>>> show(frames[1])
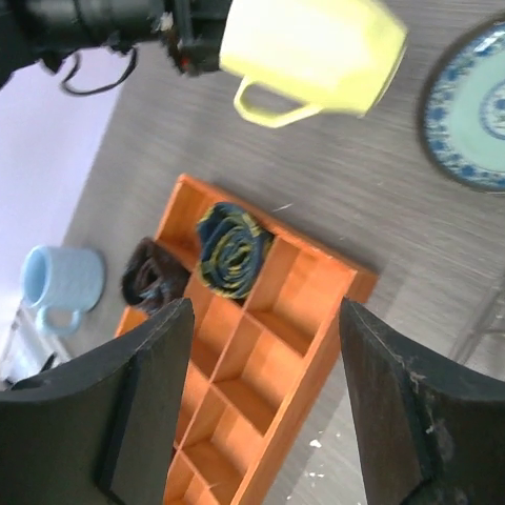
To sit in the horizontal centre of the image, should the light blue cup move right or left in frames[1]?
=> right
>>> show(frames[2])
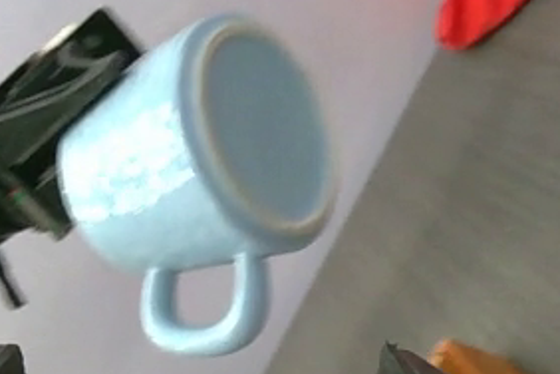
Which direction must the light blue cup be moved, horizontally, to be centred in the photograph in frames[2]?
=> right
